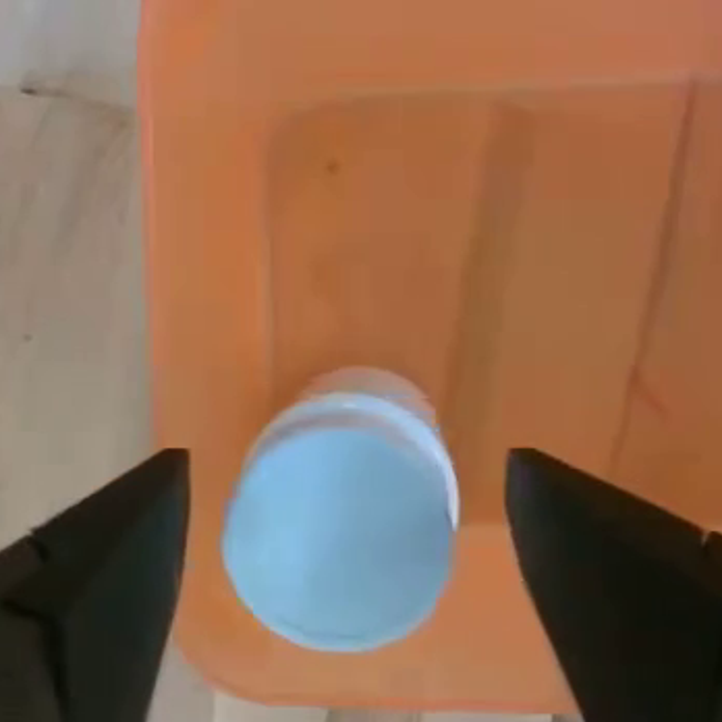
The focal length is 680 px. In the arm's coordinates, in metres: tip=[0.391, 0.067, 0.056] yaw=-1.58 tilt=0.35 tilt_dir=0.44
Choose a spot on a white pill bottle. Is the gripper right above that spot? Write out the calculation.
White pill bottle: at (335, 528)
Where the gripper would land: (366, 486)
Gap right in the picture ≈ -0.004 m
Gap up in the picture ≈ -0.005 m
Picture right, in the arm's axes = (cos(yaw), sin(yaw)) = (cos(-1.58), sin(-1.58)) = (-0.009, -1.000)
Picture up, in the arm's axes = (-sin(yaw), cos(yaw)) = (1.000, -0.009)
Move = gap right * picture right + gap up * picture up = -0.004 * (-0.009, -1.000) + (-0.005) * (1.000, -0.009) = (-0.005, 0.004) m
Target = tip + move = (0.391, 0.067) + (-0.005, 0.004) = (0.386, 0.071) m
Length of the move = sqrt((-0.005)^2 + 0.004^2) = 0.006 m
Lined up (within 0.02 m)? 0.006 < 0.02, so yes
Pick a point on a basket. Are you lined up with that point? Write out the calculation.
Basket: at (677, 272)
Where the gripper would land: (366, 486)
Gap right in the picture ≈ 0.071 m
Gap up in the picture ≈ 0.040 m
Picture right, in the arm's axes = (cos(yaw), sin(yaw)) = (cos(-1.58), sin(-1.58)) = (-0.009, -1.000)
Picture up, in the arm's axes = (-sin(yaw), cos(yaw)) = (1.000, -0.009)
Move = gap right * picture right + gap up * picture up = 0.071 * (-0.009, -1.000) + 0.040 * (1.000, -0.009) = (0.039, -0.071) m
Target = tip + move = (0.391, 0.067) + (0.039, -0.071) = (0.430, -0.004) m
Length of the move = sqrt(0.039^2 + (-0.071)^2) = 0.081 m
Lined up (within 0.02 m)? 0.081 >= 0.02, so no
